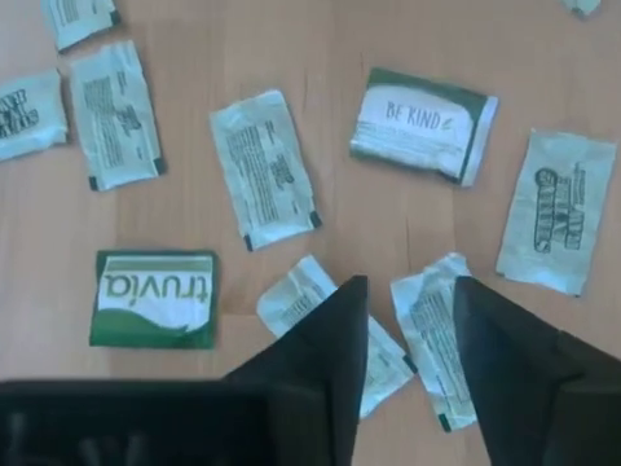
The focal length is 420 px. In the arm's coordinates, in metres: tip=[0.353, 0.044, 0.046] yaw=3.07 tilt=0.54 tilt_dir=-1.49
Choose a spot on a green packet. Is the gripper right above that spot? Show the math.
Green packet: at (154, 310)
Spot straight below the gripper: (407, 304)
Error right in the picture ~ -0.102 m
Error up in the picture ~ -0.003 m
Picture right, in the arm's axes = (cos(yaw), sin(yaw)) = (cos(3.07), sin(3.07)) = (-0.997, 0.072)
Picture up, in the arm's axes = (-sin(yaw), cos(yaw)) = (-0.072, -0.997)
Move = error right * picture right + error up * picture up = -0.102 * (-0.997, 0.072) + (-0.003) * (-0.072, -0.997) = (0.102, -0.004) m
Goal = tip + move = (0.353, 0.044) + (0.102, -0.004) = (0.455, 0.040) m
Length of the move = sqrt(0.102**2 + (-0.004)**2) = 0.102 m
Lined up (within 0.02 m)? 0.102 >= 0.02, so no
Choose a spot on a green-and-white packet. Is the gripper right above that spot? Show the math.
Green-and-white packet: at (424, 290)
Spot straight below the gripper: (407, 304)
Error right in the picture ~ 0.007 m
Error up in the picture ~ 0.004 m
Picture right, in the arm's axes = (cos(yaw), sin(yaw)) = (cos(3.07), sin(3.07)) = (-0.997, 0.072)
Picture up, in the arm's axes = (-sin(yaw), cos(yaw)) = (-0.072, -0.997)
Move = error right * picture right + error up * picture up = 0.007 * (-0.997, 0.072) + 0.004 * (-0.072, -0.997) = (-0.007, -0.003) m
Goal = tip + move = (0.353, 0.044) + (-0.007, -0.003) = (0.346, 0.041) m
Length of the move = sqrt((-0.007)**2 + (-0.003)**2) = 0.008 m
Lined up (within 0.02 m)? 0.008 < 0.02, so yes
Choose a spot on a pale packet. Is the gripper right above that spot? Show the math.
Pale packet: at (10, 121)
Spot straight below the gripper: (407, 304)
Error right in the picture ~ -0.174 m
Error up in the picture ~ 0.078 m
Picture right, in the arm's axes = (cos(yaw), sin(yaw)) = (cos(3.07), sin(3.07)) = (-0.997, 0.072)
Picture up, in the arm's axes = (-sin(yaw), cos(yaw)) = (-0.072, -0.997)
Move = error right * picture right + error up * picture up = -0.174 * (-0.997, 0.072) + 0.078 * (-0.072, -0.997) = (0.168, -0.090) m
Goal = tip + move = (0.353, 0.044) + (0.168, -0.090) = (0.521, -0.046) m
Length of the move = sqrt(0.168**2 + (-0.090)**2) = 0.191 m
Lined up (within 0.02 m)? 0.191 >= 0.02, so no
